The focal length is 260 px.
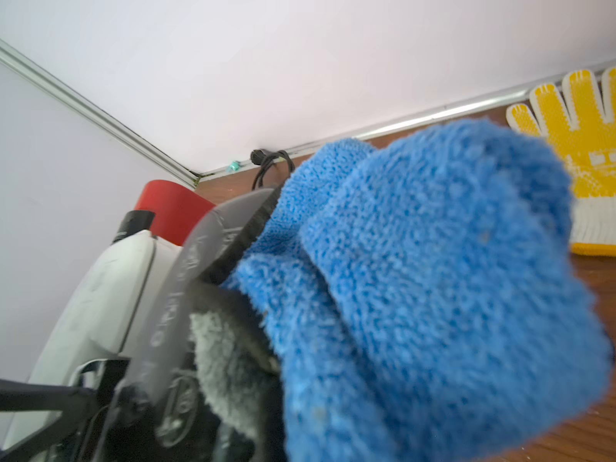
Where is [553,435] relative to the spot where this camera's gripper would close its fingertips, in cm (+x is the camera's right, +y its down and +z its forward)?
(19.4, 10.6, 10.3)

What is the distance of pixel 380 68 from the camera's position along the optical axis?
0.38m

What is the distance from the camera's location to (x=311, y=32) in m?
0.37

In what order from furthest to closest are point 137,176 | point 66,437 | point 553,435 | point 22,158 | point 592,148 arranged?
point 137,176
point 22,158
point 592,148
point 553,435
point 66,437

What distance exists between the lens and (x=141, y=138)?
75.3 cm

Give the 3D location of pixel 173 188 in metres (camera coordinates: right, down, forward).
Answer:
(-0.198, -0.059, 0.400)

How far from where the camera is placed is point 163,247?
0.24 metres

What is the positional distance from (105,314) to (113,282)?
0.02m

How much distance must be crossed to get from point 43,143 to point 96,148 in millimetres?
91

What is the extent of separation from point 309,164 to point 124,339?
0.21 metres

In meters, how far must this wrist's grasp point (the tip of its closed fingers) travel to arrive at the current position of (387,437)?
0.06

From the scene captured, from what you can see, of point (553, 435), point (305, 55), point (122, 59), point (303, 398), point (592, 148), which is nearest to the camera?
point (303, 398)

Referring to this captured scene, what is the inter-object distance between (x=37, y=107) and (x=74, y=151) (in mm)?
96

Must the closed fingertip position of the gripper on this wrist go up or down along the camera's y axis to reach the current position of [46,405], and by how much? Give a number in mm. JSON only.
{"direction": "down", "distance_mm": 39}

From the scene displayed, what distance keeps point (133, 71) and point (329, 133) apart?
401 millimetres

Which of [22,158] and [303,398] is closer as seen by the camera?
[303,398]

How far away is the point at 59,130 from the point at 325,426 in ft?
2.84

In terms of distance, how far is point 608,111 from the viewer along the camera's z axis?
0.26 m

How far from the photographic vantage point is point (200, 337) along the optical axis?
0.221 feet

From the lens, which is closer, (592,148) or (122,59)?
(592,148)

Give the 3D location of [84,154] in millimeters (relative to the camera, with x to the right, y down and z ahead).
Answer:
(-543, -173, 671)

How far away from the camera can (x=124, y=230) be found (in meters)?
0.37

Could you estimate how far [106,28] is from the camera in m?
0.46

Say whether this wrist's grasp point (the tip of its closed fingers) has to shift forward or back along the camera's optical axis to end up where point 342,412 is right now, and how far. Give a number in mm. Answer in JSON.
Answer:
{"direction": "back", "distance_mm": 54}

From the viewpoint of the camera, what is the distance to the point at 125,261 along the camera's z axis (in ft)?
0.75

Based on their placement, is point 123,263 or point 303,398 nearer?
point 303,398

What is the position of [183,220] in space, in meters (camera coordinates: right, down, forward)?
(-0.181, -0.015, 0.394)
